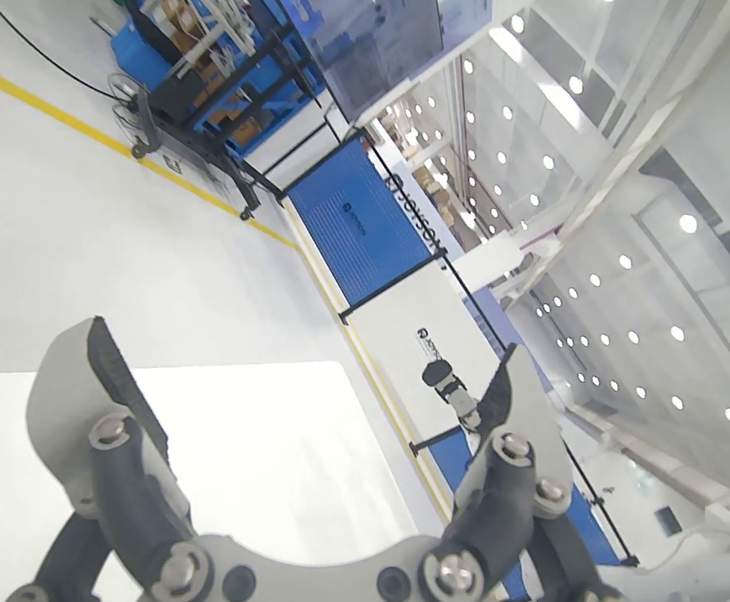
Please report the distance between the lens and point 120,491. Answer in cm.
About 6.2 cm.
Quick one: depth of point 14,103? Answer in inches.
About 49.0 in.
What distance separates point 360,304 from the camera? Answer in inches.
About 144.7 in.
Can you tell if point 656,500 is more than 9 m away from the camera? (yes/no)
No.
